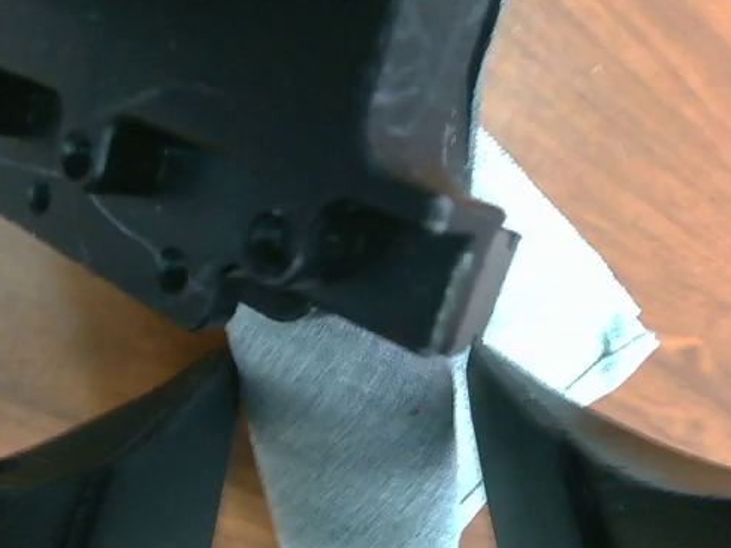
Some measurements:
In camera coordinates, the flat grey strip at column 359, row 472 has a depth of 0.14 meters.
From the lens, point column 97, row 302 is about 0.14 meters away.
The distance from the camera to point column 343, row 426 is 0.14 meters.
